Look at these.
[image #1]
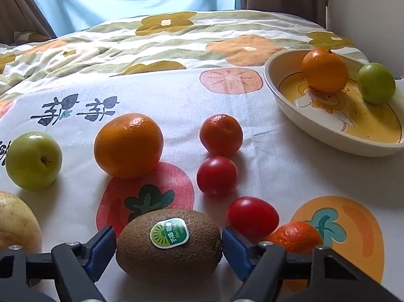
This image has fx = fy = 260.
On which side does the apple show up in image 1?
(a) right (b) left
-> (b)
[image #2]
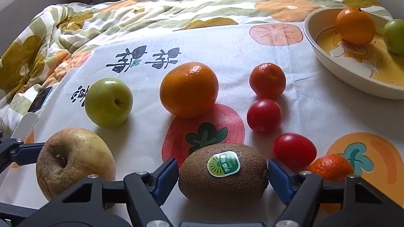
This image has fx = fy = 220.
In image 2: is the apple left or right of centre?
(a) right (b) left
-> (b)
